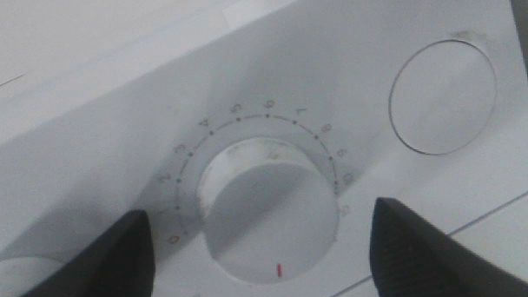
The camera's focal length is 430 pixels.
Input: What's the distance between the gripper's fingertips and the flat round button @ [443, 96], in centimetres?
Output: about 7.0 centimetres
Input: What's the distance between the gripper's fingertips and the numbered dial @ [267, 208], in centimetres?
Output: about 1.3 centimetres
